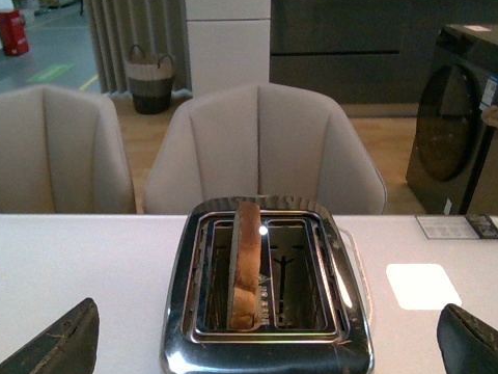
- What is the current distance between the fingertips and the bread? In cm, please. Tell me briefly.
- 21.0cm in a straight line.
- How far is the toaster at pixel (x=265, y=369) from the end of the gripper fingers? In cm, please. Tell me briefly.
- 18.6cm.
